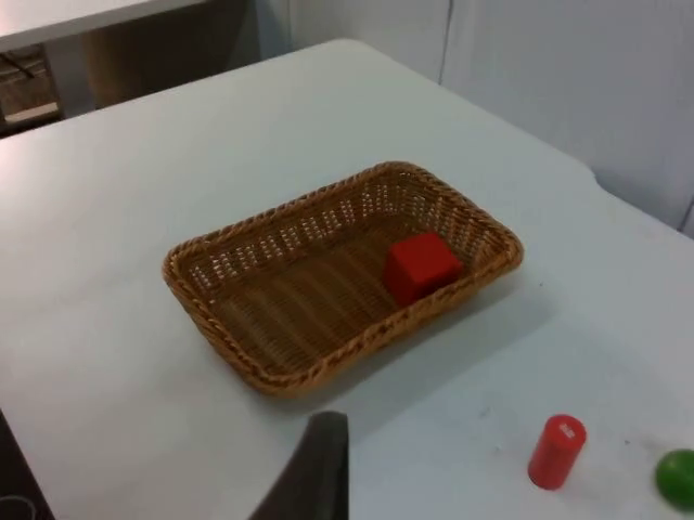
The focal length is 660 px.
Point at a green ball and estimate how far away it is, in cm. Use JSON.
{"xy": [676, 466], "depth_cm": 47.8}
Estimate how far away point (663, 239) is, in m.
0.72
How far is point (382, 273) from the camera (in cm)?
64.6
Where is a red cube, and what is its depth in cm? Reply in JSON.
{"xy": [420, 262], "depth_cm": 58.1}
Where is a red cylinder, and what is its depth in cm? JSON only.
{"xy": [562, 439], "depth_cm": 46.0}
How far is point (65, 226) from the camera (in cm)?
70.5
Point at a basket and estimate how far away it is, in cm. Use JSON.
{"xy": [280, 287], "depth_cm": 62.6}
